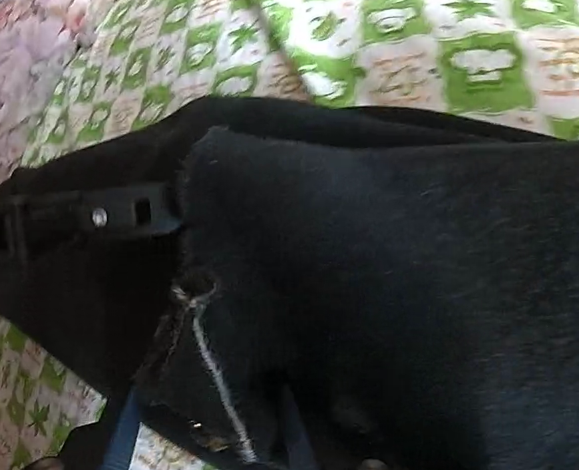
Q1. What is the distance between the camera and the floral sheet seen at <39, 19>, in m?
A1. 0.39

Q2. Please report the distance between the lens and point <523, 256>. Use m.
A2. 0.09

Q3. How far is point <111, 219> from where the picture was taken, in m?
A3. 0.13

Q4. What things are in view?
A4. Dark fabric item, patterned covering, pink floral material, gripper tips

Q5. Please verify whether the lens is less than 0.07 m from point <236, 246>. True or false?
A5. false

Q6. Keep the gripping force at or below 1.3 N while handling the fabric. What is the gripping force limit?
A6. The gripping force limit is 1.3 N.

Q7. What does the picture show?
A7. A folded black fabric item with a strap-like piece and a worn, pale-edged seam lies on a patterned green-and-white covering, with gripper tips at the bottom edge.

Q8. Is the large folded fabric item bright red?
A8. No, it's black.

